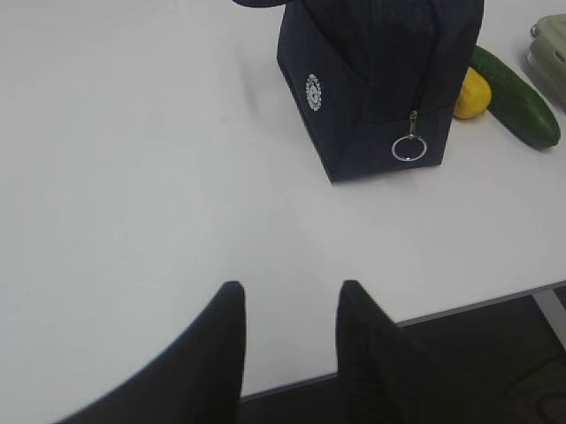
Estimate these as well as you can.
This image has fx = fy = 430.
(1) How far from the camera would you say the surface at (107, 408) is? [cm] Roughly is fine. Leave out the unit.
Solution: 6
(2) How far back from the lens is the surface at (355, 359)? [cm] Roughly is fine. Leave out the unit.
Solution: 10
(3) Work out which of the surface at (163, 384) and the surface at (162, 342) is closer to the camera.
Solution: surface at (163, 384)
